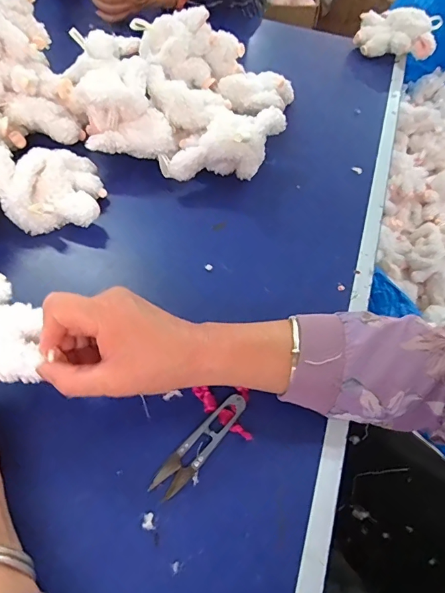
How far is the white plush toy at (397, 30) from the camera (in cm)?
73.2
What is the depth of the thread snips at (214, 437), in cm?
35.1
